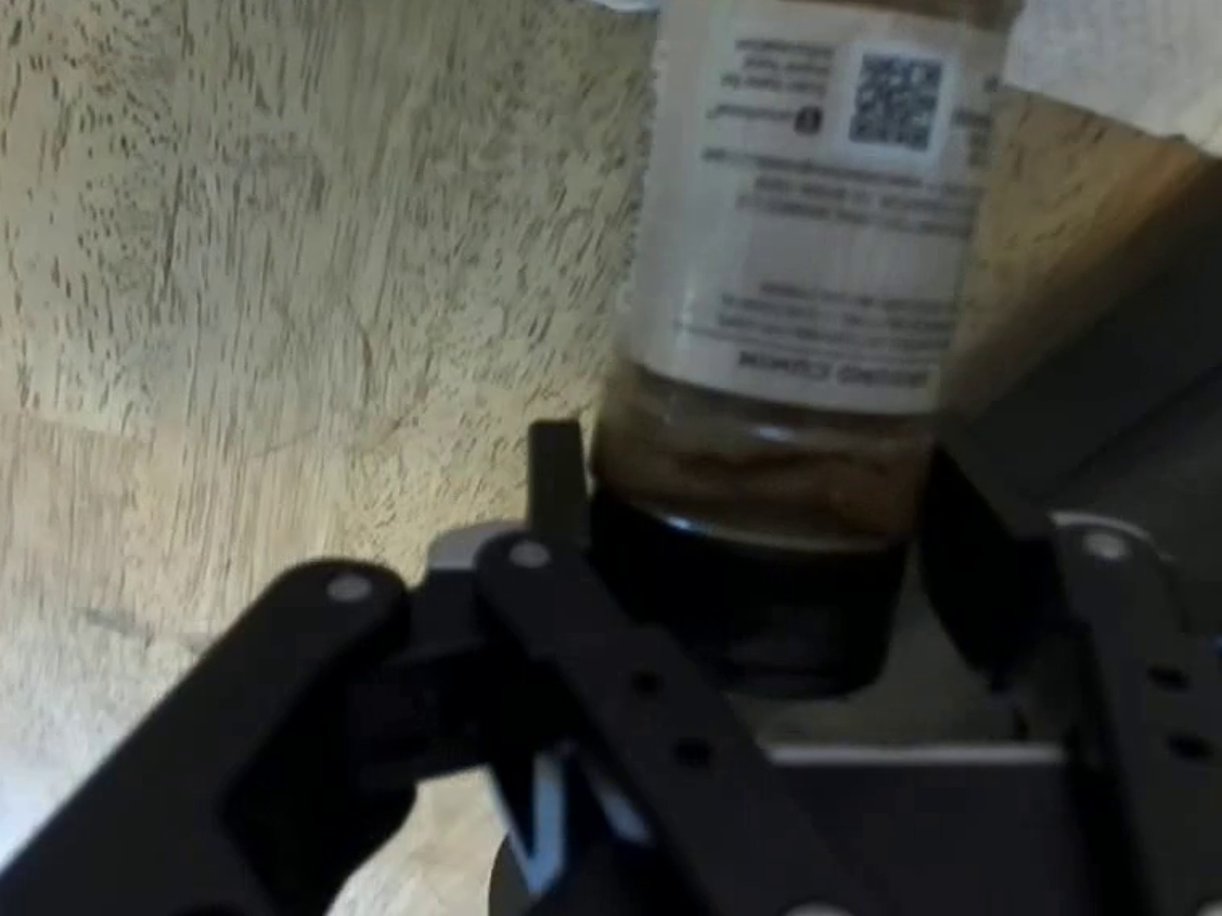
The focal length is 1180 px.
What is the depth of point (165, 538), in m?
0.34
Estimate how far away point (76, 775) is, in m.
0.42
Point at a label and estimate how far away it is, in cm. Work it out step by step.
Location: (825, 100)
Endpoints: (776, 401), (836, 4)
Span in pixels = sqrt((836 - 776)^2 + (401 - 4)^2) = 402 px
Real span ≈ 4.4 cm
Distance = focal length * real span / span in pixels = 1180 * 4.4 / 402 = 12.9 cm
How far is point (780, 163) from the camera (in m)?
0.13
